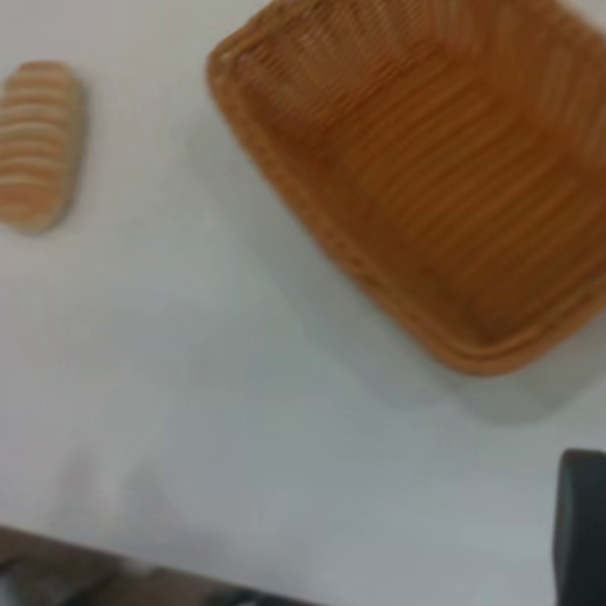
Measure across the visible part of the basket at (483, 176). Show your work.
Real size ≈ 19.7 cm
Edges: (325, 249), (598, 32)
Apparent size = sqrt((598 - 325)^2 + (249 - 32)^2) = 349 px
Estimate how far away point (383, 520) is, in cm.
44.4
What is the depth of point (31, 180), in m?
0.578
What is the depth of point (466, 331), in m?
0.457
